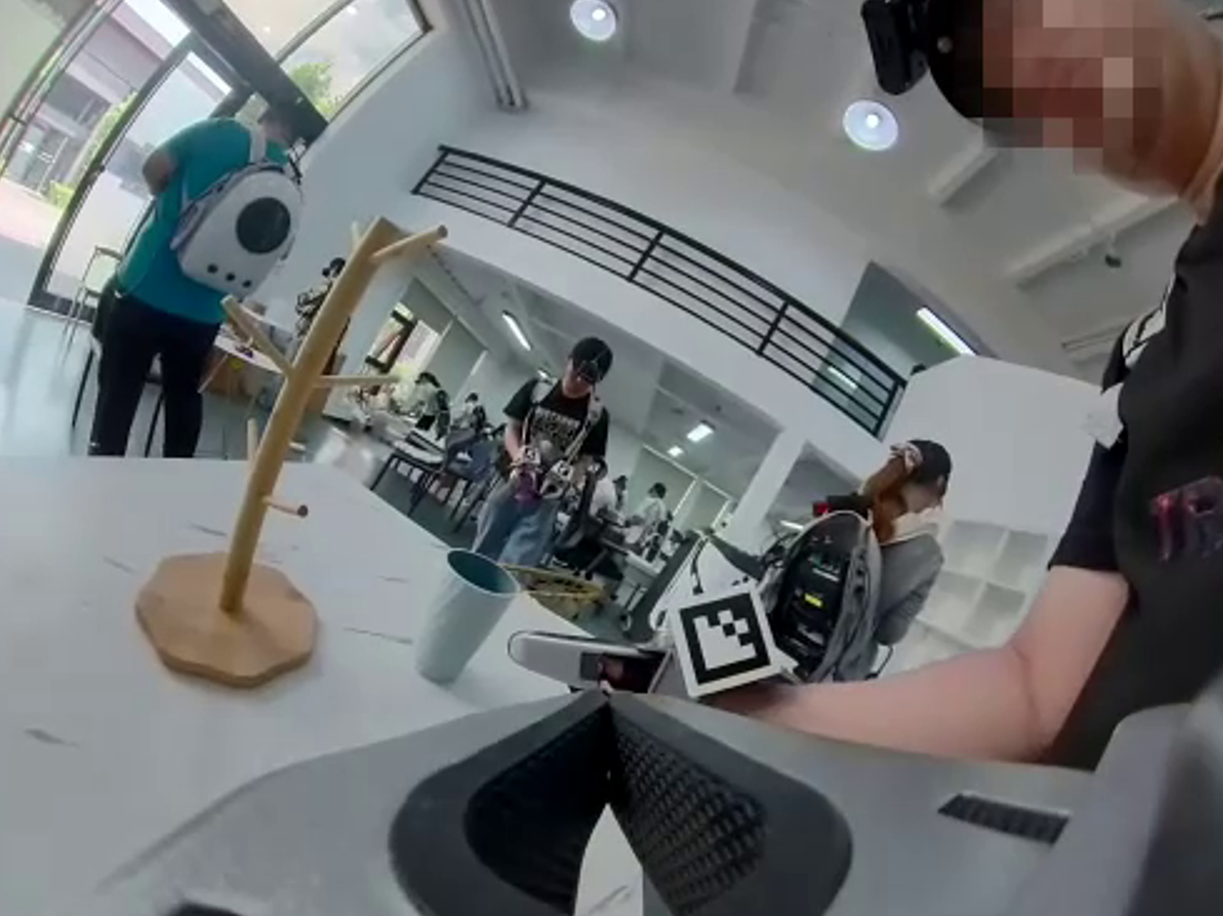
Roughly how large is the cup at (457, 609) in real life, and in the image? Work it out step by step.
Physical size ≈ 13.3 cm
Edges: (418, 667), (491, 562)
Apparent size = √((491 - 418)² + (667 - 562)²) = 128 px
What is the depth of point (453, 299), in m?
4.69
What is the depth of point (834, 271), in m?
3.12
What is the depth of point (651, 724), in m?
0.08
